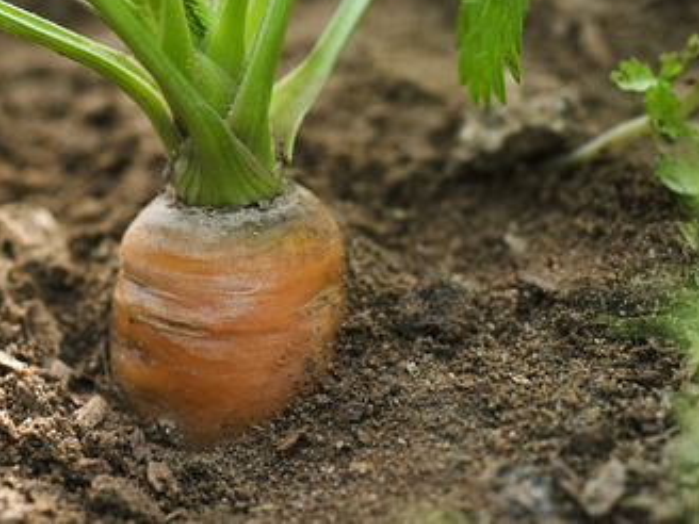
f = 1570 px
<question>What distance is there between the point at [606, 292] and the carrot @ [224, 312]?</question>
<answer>0.064 meters</answer>
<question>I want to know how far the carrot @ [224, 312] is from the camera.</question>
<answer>0.255 meters</answer>
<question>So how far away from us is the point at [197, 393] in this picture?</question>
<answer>0.258 meters</answer>
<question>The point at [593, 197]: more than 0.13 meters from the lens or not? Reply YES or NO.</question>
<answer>YES</answer>
